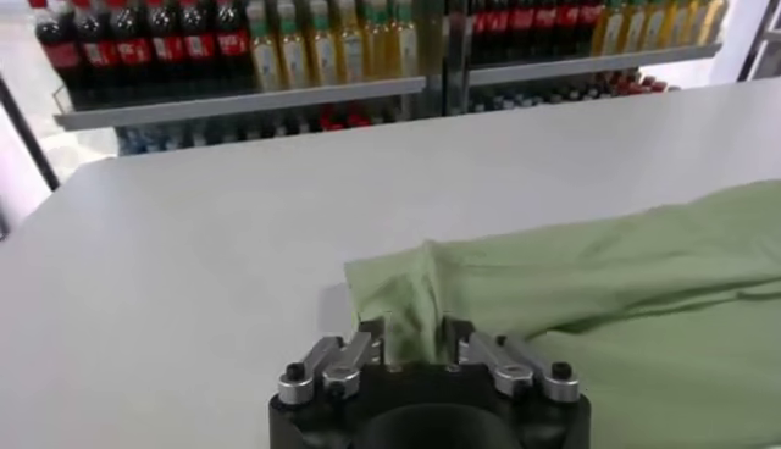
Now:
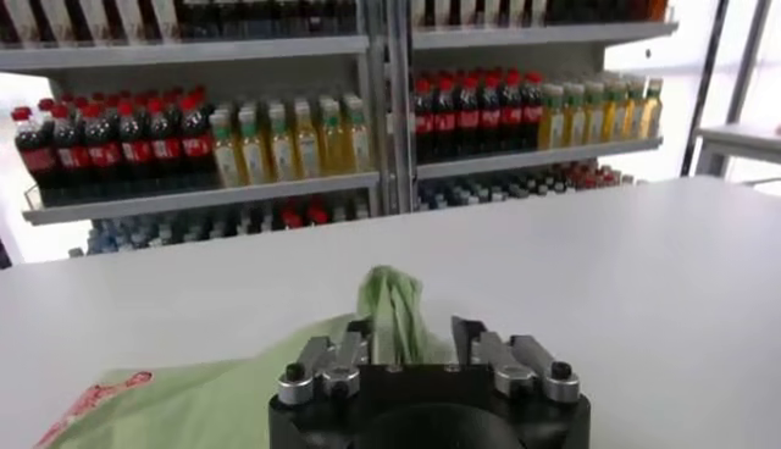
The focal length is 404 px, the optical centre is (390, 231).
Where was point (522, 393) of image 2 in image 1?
on the gripper
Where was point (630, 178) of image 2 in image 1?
[676, 89]
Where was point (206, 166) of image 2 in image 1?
[244, 67]
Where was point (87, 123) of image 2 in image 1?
[113, 14]
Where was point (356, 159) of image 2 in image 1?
[403, 61]
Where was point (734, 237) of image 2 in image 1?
out of view
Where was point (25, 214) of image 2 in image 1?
[56, 118]
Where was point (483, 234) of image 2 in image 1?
[588, 131]
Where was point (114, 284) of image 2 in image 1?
[216, 177]
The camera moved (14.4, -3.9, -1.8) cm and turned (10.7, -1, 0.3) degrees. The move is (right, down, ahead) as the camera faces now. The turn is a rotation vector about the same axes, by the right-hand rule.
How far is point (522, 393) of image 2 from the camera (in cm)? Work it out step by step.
Match in image 1: it moves with the camera, so can't triangulate
Estimated depth ~ 16.1 cm
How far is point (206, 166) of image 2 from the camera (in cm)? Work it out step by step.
Match in image 1: (244, 67)
Lens distortion: small
Without the rotation = (244, 67) rotated by (-10.7, 1, -0.3) degrees = (259, 151)
Disparity in x = 259 - 206 = 53 px
Pixels from centre = 259 - 390 = -131 px
Depth = (focal length * move right - pixels from centre * move ahead) / disparity = (404 * 14.4 - (-131) * (-1.8)) / 53 = (5817.6 - 235.8) / 53 = 5581.8 / 53 = 105.3 cm
